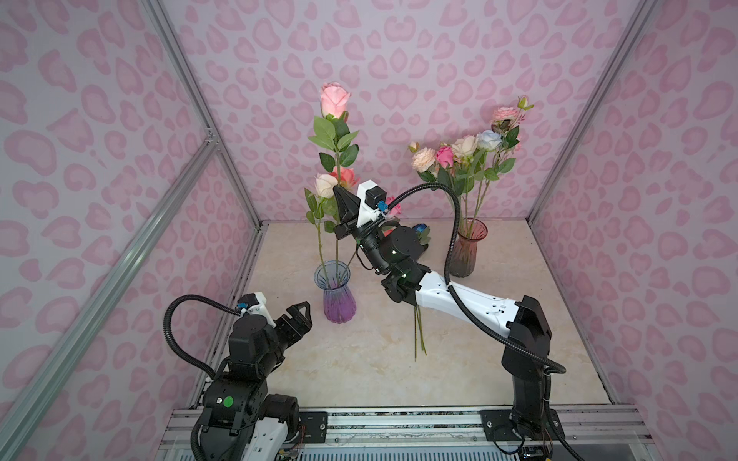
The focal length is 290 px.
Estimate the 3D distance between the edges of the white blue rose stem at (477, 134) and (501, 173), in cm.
13.4
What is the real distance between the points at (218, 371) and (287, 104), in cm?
77.6
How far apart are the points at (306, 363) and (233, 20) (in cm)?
95.5
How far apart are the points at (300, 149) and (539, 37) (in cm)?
78.0
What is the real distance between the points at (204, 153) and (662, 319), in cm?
133.4
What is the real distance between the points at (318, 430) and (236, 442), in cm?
35.8
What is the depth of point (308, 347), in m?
0.892
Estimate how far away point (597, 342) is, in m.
0.918
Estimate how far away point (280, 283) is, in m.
1.033
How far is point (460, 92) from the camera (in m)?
0.879
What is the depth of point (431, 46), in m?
0.795
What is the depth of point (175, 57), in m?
0.765
